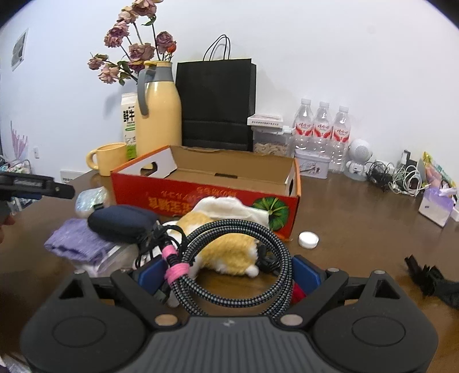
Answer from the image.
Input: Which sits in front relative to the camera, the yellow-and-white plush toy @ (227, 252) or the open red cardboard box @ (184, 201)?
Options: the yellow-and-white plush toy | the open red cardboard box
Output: the yellow-and-white plush toy
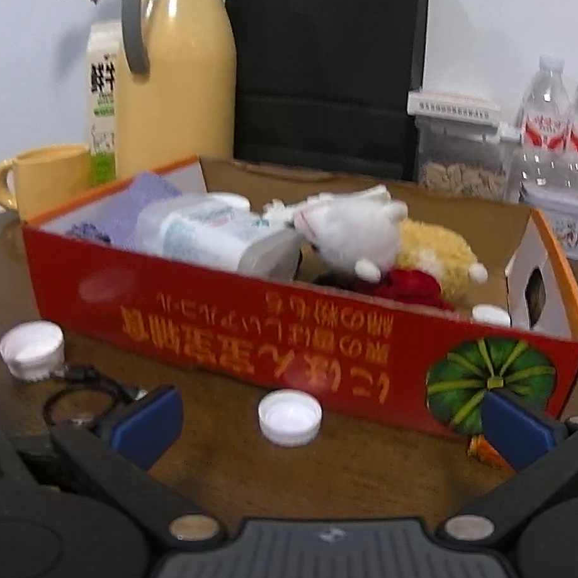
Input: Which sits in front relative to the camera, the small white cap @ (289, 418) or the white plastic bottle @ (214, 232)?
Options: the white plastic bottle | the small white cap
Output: the small white cap
